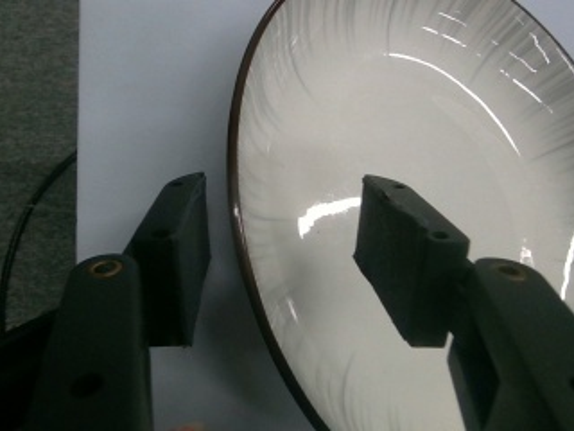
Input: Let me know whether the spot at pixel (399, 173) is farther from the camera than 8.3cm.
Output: yes
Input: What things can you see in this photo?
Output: A dish, a pale flat surface, a black cable, some grey carpet-like flooring and two dark gripper fingers are in view.
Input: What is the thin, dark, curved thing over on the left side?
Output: It looks like a black cable.
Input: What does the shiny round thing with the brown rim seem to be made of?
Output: It seems to be made of glazed ceramic.
